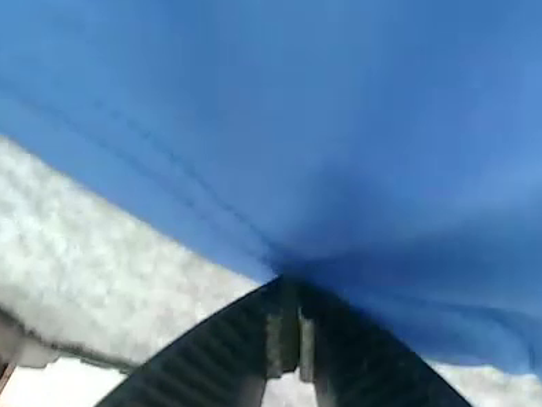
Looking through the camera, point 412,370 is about 10.1 cm away.
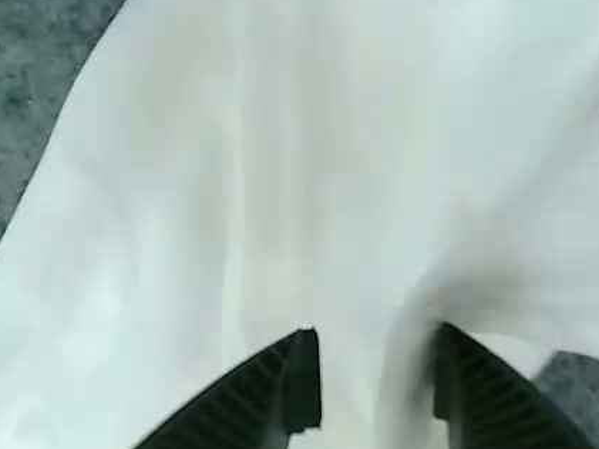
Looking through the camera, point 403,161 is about 14.7 cm away.
